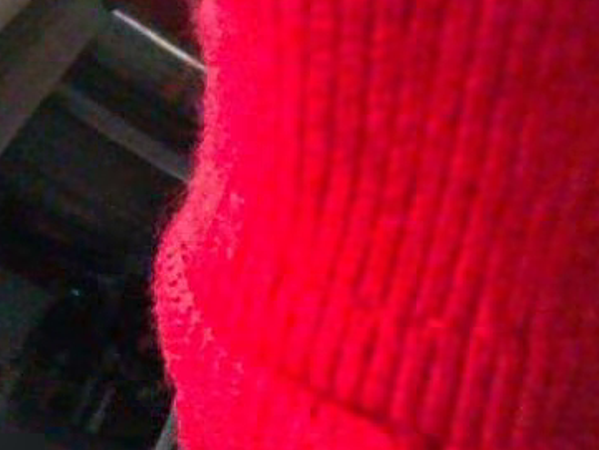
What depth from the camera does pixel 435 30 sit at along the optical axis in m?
0.074

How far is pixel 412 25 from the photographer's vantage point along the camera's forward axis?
0.242ft

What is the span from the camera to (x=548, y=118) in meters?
0.076

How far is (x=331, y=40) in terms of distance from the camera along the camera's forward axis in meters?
0.075

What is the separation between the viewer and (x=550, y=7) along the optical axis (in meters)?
0.072

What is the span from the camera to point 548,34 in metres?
0.073

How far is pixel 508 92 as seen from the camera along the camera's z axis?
0.075 m
